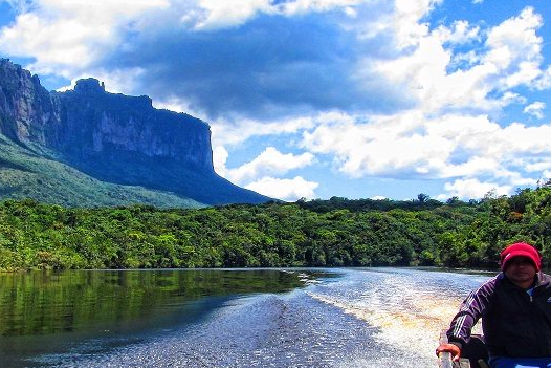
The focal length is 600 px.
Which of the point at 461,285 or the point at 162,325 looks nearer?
the point at 162,325

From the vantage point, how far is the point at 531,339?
19.7 feet

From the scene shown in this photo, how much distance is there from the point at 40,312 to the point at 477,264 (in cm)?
6513

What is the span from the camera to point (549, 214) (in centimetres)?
6910

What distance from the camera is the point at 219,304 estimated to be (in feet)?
80.0

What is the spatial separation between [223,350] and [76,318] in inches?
297

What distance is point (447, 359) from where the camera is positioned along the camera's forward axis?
19.5 feet

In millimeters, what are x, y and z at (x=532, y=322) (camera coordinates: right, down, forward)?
(2524, 1381, 6021)

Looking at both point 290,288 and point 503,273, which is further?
point 290,288

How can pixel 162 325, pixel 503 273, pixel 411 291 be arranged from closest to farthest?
1. pixel 503 273
2. pixel 162 325
3. pixel 411 291

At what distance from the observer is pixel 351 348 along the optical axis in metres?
13.6

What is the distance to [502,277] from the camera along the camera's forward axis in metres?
6.13

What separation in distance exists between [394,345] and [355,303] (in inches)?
411

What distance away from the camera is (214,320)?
18.9 meters

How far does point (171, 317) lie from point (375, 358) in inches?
358

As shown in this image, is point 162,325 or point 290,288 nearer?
point 162,325

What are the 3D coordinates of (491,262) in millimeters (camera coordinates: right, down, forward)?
(25151, 9397, 71649)

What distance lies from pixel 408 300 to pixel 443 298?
5.81 ft

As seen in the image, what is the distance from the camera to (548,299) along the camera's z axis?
20.0 feet

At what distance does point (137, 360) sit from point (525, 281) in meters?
8.09

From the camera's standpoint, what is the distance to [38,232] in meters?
75.4

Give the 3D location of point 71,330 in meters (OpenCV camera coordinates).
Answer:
(-5.56, 4.00, 15.62)

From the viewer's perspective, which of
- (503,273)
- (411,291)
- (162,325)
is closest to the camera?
(503,273)
